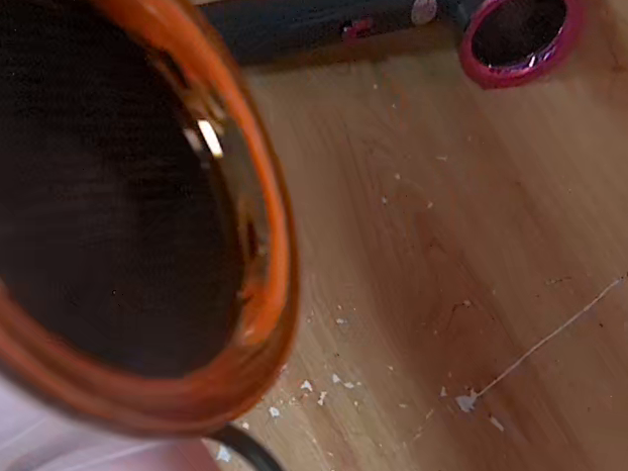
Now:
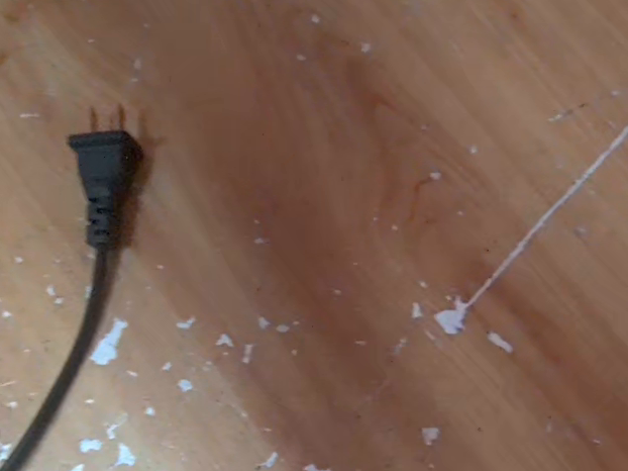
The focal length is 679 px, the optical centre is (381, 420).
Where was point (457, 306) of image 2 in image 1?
[471, 394]
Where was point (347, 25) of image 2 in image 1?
[419, 187]
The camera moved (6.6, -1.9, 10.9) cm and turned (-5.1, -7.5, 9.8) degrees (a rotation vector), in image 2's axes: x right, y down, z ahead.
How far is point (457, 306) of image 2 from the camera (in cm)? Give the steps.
Same point in image 1: (471, 394)
Lens distortion: small, but non-square pixels can throw off triangulation
Depth by eye ≈ 26.8 cm
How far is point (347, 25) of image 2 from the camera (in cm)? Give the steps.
Same point in image 1: (419, 187)
Lens distortion: small, but non-square pixels can throw off triangulation
Depth by eye ≈ 29.6 cm
